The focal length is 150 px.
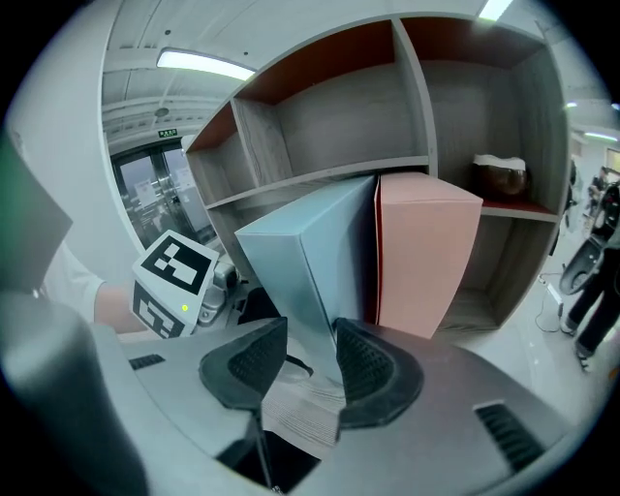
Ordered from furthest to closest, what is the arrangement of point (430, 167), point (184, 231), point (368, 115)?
point (184, 231)
point (368, 115)
point (430, 167)

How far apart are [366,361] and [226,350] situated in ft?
0.26

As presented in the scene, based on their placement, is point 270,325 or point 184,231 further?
point 184,231

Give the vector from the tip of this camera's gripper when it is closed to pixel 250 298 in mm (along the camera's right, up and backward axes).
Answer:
(-68, -13, -58)

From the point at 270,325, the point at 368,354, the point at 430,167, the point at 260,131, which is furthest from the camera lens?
the point at 260,131

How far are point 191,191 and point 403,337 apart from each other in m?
3.65

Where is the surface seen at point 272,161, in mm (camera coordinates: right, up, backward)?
(-95, 203, -318)

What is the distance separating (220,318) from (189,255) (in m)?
0.07

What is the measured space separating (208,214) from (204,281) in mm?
474

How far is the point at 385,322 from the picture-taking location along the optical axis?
0.427 ft

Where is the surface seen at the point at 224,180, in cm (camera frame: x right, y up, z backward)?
(-34.8, 25.7, -50.2)

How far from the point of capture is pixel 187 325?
81 millimetres

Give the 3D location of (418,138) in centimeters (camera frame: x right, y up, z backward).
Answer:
(20.9, 21.0, -20.8)

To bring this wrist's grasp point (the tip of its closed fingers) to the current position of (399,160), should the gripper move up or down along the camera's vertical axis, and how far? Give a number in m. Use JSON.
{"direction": "up", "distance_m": 0.164}

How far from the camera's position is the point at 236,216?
1.856ft

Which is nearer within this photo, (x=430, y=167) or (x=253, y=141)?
(x=430, y=167)

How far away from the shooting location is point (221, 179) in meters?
0.49

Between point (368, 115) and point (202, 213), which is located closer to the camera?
point (368, 115)

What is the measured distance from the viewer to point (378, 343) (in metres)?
0.07

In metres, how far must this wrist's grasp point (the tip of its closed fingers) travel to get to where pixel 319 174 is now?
0.20

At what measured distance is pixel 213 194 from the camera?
1.554 feet

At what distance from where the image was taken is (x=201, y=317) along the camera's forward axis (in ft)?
0.34

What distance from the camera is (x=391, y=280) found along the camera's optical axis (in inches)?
3.85

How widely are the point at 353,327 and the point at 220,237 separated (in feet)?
1.89

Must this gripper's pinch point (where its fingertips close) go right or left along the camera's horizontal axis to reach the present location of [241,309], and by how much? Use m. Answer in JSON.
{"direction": "left", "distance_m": 0.071}

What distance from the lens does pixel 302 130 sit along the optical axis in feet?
1.01

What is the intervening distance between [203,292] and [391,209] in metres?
0.16
